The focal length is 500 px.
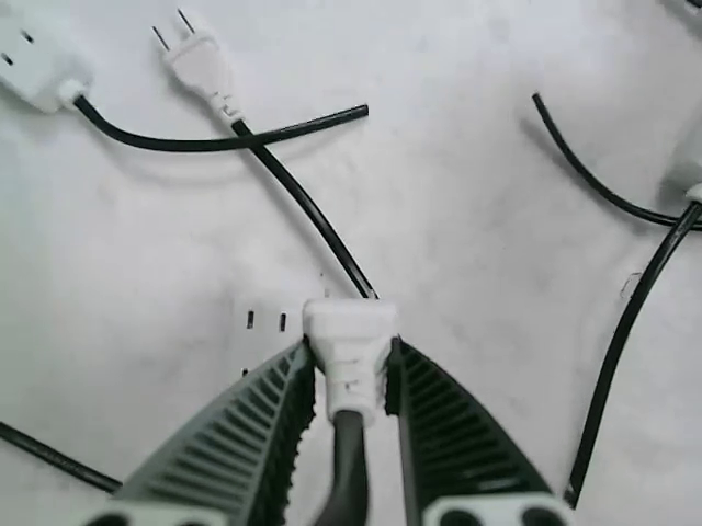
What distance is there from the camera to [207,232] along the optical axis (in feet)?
0.67

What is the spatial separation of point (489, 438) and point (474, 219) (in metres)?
0.12

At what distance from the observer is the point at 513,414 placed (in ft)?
0.66

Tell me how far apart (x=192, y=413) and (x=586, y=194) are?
0.598 ft

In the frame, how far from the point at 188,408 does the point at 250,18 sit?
160mm

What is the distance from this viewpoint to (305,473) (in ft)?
0.67

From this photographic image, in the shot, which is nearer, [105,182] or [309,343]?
[309,343]

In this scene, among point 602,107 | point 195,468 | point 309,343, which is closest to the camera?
point 195,468

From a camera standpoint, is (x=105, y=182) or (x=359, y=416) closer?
(x=359, y=416)

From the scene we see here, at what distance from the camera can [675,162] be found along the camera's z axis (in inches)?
7.86

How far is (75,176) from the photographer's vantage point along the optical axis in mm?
207

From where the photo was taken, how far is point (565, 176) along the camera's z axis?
0.20 meters

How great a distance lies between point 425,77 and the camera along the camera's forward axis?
20.0 centimetres

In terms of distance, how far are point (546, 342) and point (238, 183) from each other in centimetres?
14.0

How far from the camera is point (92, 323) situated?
206 mm

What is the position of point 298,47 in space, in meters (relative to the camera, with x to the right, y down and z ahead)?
(-0.016, -0.085, 0.201)

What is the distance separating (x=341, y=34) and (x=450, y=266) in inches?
4.07

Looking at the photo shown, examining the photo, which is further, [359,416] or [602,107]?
[602,107]

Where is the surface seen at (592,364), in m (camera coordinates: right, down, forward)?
(0.101, 0.043, 0.200)

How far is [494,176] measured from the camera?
7.93 inches

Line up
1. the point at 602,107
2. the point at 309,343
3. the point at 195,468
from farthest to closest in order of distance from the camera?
the point at 602,107 > the point at 309,343 > the point at 195,468

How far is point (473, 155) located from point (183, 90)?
0.12m

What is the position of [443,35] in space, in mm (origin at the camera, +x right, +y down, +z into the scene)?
(41, -88, 198)
